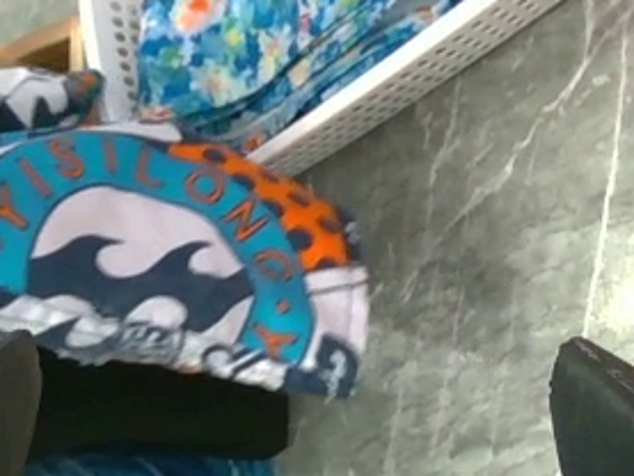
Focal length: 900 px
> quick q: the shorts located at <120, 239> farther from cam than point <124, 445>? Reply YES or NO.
NO
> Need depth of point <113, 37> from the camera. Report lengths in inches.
Depth: 23.9in.
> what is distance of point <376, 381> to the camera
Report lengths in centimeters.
I'd say 53.6cm.
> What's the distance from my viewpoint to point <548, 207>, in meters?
Roughly 0.470m from the viewpoint.
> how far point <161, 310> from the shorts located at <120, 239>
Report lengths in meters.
About 0.034m, straight-line.
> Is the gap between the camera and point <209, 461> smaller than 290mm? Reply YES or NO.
NO
